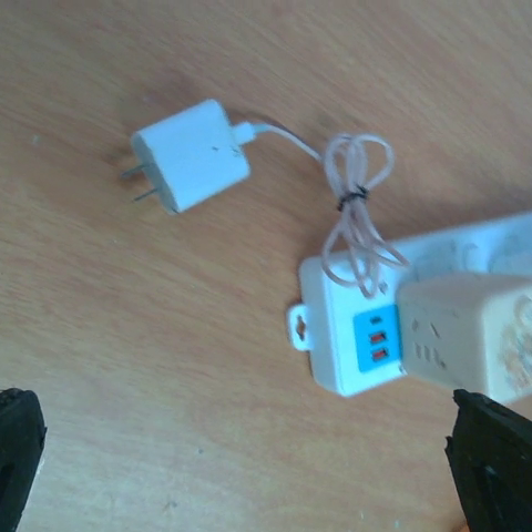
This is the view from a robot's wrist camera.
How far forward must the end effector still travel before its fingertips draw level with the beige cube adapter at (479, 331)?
Around 9.8 centimetres
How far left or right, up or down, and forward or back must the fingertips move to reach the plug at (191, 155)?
Left 2.6 centimetres / up 2.9 centimetres / forward 13.2 centimetres
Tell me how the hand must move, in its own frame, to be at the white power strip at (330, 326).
Right 4.7 centimetres / down 6.2 centimetres / forward 12.7 centimetres
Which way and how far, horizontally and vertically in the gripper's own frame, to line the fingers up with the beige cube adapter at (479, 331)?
Right 11.0 centimetres / down 4.5 centimetres
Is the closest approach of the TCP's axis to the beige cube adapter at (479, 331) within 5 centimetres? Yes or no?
No
